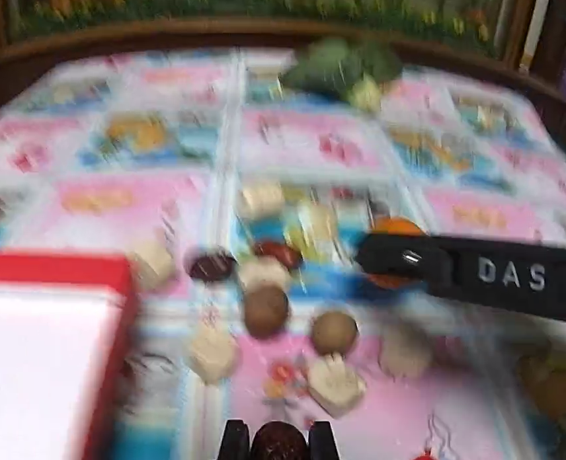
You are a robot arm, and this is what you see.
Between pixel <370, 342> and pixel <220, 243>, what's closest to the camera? Pixel <370, 342> is closer.
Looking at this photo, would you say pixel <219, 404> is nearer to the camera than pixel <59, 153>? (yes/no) Yes
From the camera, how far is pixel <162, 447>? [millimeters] Around 140mm.
